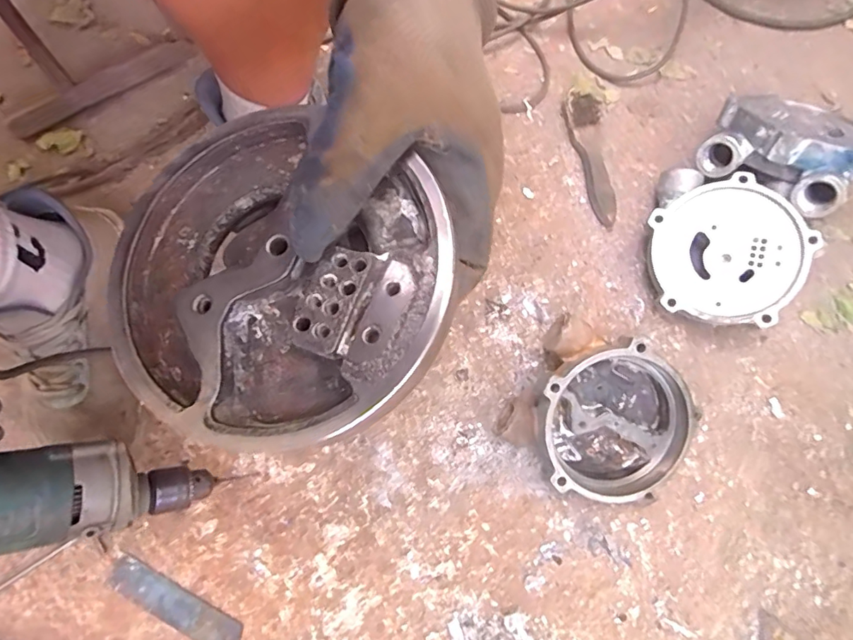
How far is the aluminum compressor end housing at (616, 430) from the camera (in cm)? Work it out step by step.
Endpoints: (630, 340), (629, 502)
Real size ≈ 17.8 cm
Apparent size = √((630 − 629)² + (502 − 340)²) = 162 px
Focal length ≈ 500 px
Distance from the camera = focal length × real size ÷ apparent size = 500 × 17.8 ÷ 162 = 54.9 cm
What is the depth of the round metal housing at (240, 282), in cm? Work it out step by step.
Endpoints: (107, 284), (454, 284)
Real size ≈ 14.3 cm
Apparent size = 454 − 107 = 347 px
Distance from the camera = focal length × real size ÷ apparent size = 500 × 14.3 ÷ 347 = 20.6 cm
